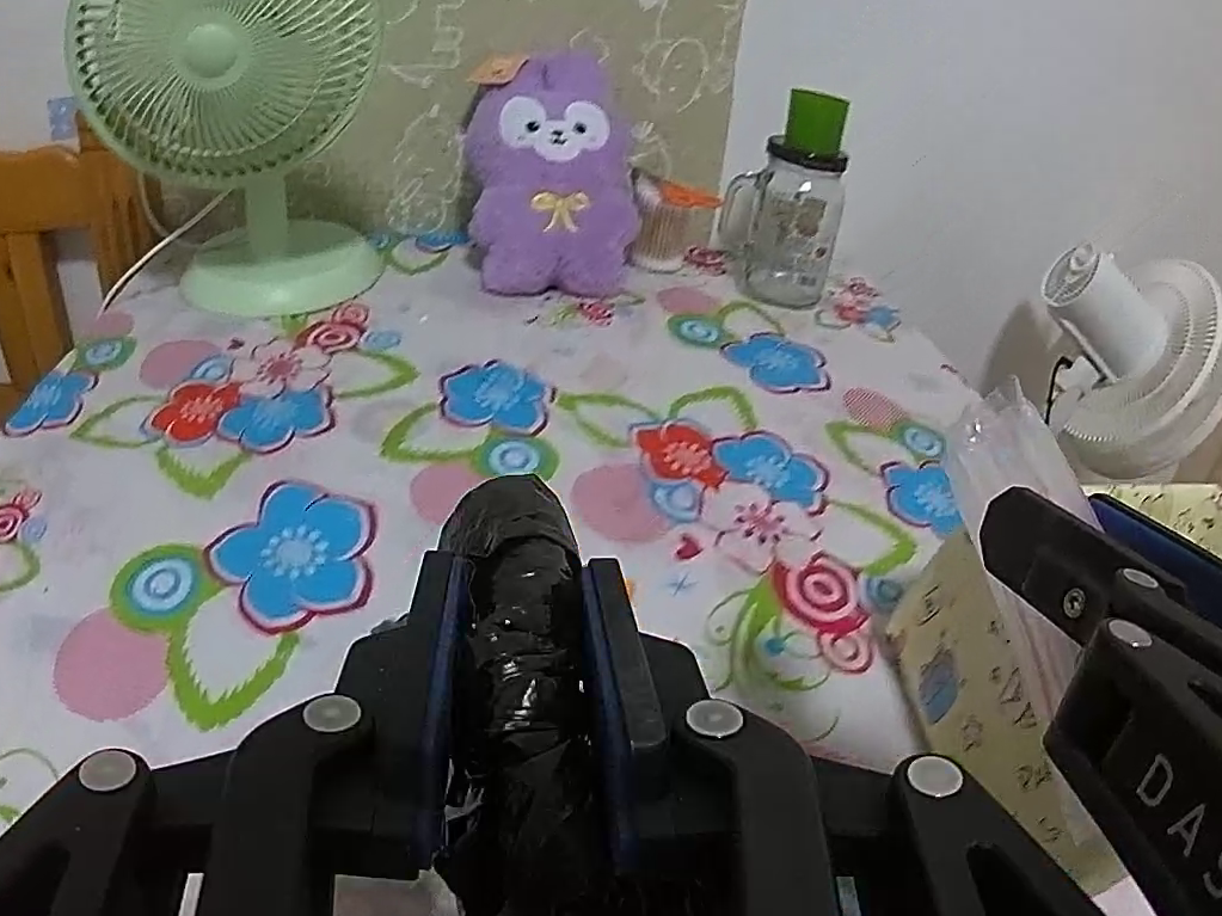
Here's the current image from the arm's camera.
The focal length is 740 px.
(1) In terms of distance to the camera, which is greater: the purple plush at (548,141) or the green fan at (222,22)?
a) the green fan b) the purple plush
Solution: b) the purple plush
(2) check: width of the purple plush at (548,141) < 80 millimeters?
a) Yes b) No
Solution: b) No
